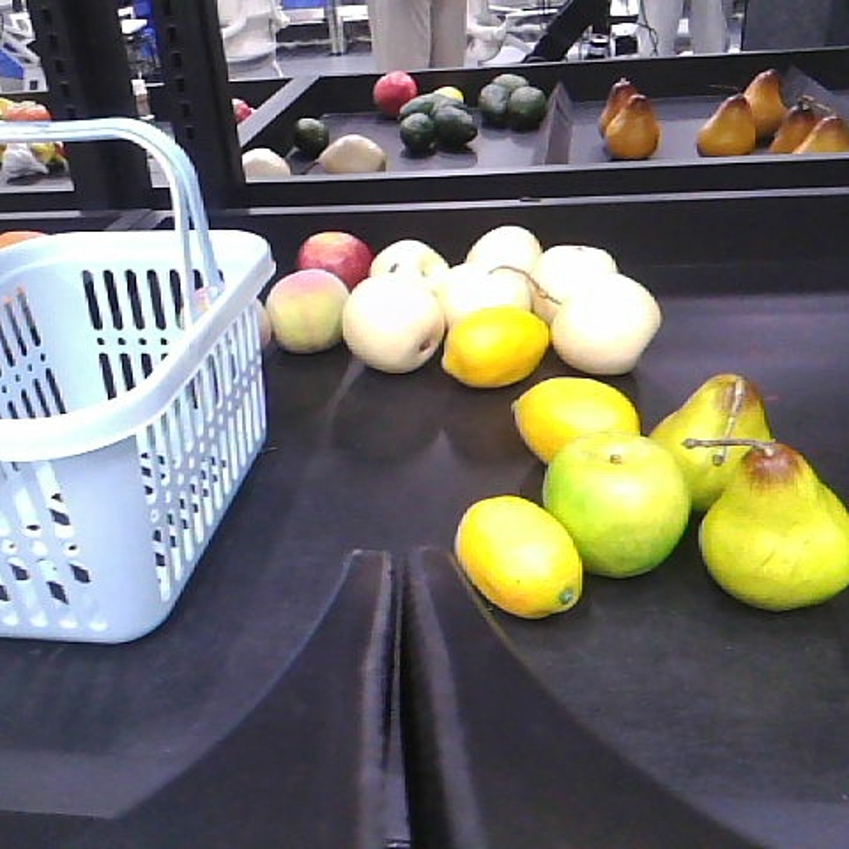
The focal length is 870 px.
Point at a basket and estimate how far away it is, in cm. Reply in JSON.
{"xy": [9, 531], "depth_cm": 43.7}
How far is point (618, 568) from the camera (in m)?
0.479
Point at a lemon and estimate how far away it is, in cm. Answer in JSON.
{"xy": [515, 556], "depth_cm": 45.6}
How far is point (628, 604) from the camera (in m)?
0.482
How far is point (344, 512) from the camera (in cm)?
58.0
